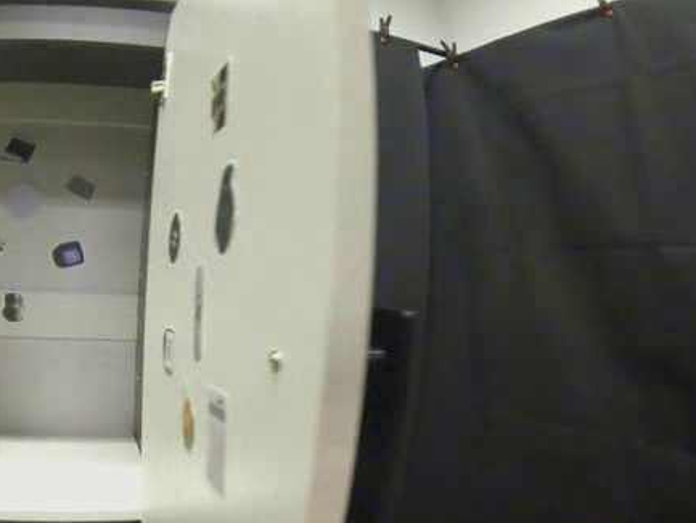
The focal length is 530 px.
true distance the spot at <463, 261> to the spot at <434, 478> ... 22.6 inches
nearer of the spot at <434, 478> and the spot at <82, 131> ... The spot at <82, 131>
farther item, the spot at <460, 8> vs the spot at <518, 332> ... The spot at <460, 8>
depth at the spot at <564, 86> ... 41.5 inches
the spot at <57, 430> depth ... 24.1 inches
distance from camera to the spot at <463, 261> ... 46.7 inches
